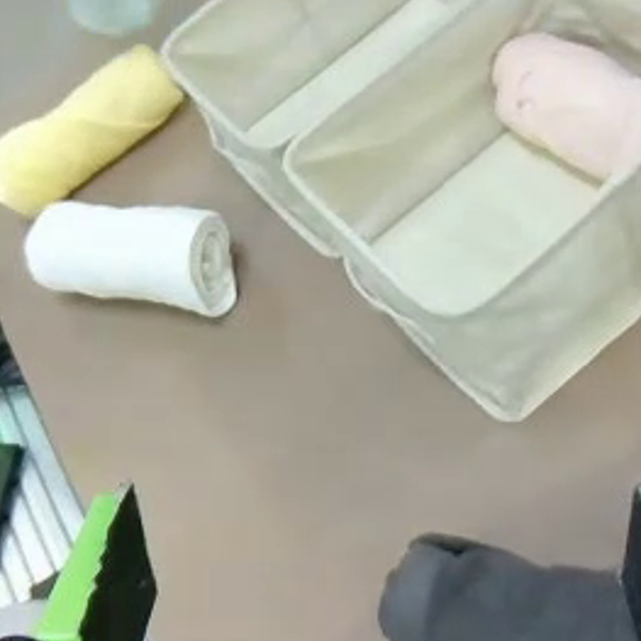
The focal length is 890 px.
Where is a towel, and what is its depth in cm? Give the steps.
Position in the image: (564, 91)
Edges: (557, 155), (606, 54)
Apparent size = sqrt((606 - 557)**2 + (155 - 54)**2) = 112 px
True size ~ 8.6 cm
Depth = focal length * true size / apparent size = 890 * 8.6 / 112 = 68.3 cm
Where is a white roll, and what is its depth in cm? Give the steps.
Position in the image: (118, 254)
Edges: (126, 297), (141, 208)
Apparent size = sqrt((141 - 126)**2 + (297 - 208)**2) = 90 px
True size ~ 7.9 cm
Depth = focal length * true size / apparent size = 890 * 7.9 / 90 = 78.1 cm
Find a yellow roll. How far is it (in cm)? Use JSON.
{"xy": [54, 152], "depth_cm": 89.1}
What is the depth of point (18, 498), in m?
0.924
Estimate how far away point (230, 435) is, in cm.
68.9
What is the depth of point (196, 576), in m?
0.630
